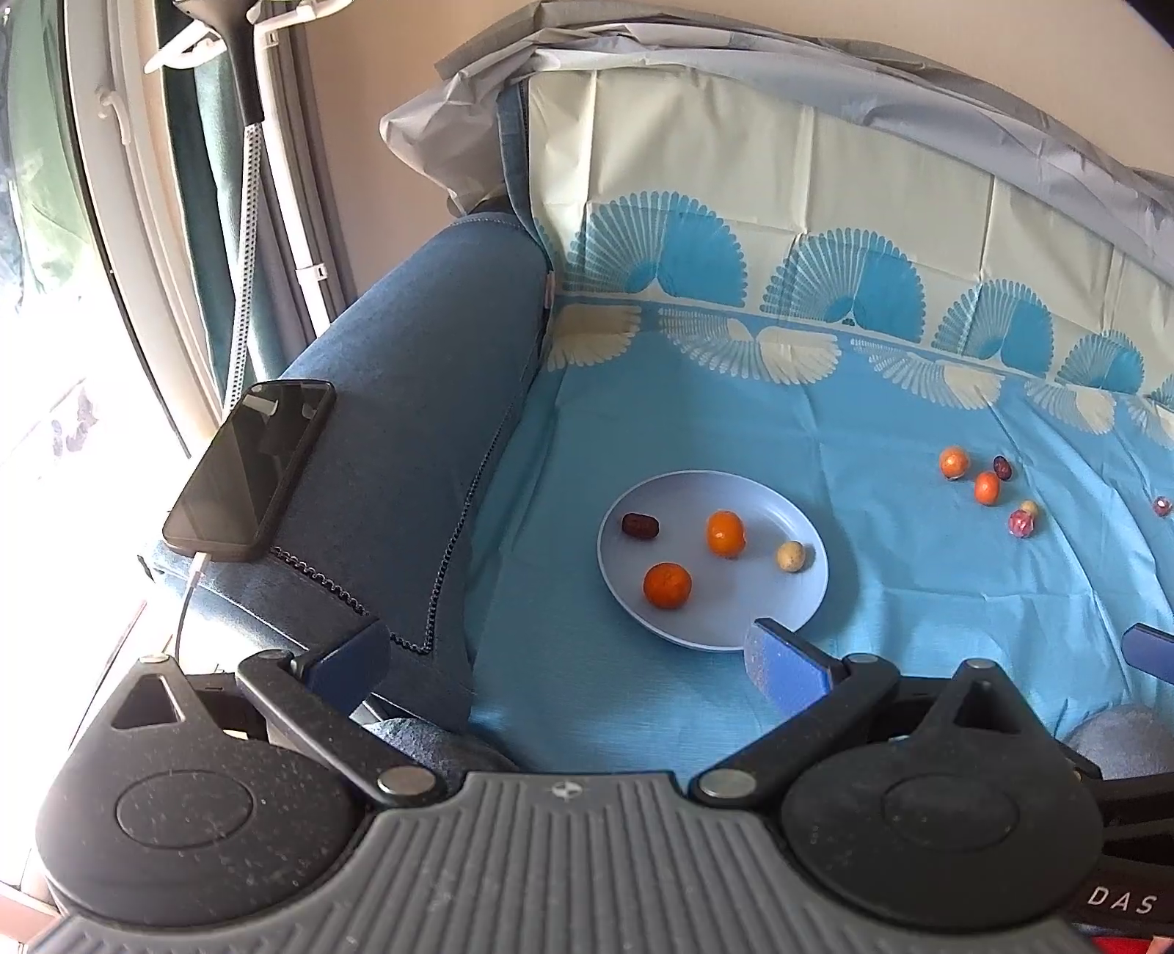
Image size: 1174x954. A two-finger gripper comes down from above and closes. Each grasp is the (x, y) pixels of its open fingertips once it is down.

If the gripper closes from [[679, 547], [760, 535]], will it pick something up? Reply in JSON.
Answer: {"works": true}

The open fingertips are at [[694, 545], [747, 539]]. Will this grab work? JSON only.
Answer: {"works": true}

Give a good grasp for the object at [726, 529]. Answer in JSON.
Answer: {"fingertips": [[693, 536], [754, 551]]}

